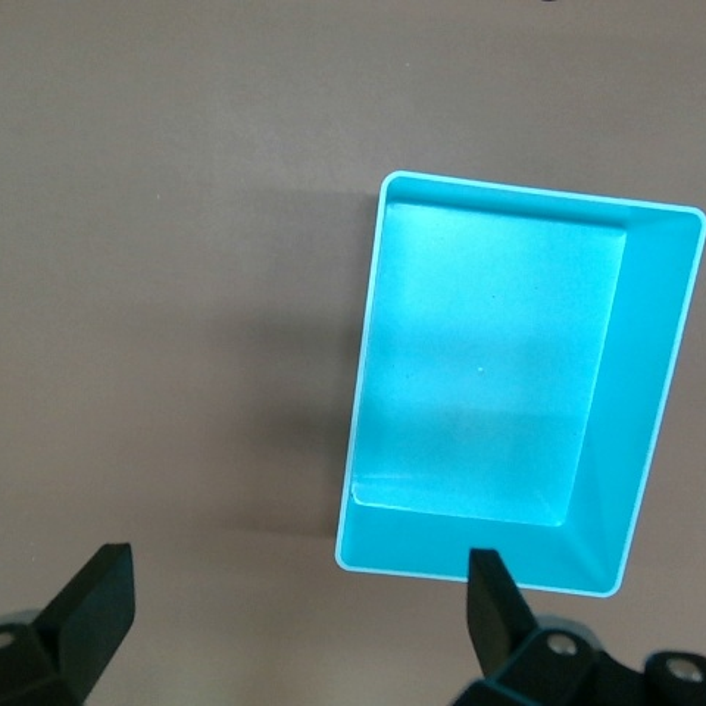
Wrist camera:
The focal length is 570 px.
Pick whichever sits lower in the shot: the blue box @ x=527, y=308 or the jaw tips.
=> The jaw tips.
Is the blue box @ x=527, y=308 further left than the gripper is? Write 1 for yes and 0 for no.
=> 0
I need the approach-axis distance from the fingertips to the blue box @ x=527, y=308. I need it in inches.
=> Roughly 14.3 inches.
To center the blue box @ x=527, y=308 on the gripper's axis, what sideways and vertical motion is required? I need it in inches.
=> Right: 7.2 inches, then up: 2.4 inches.
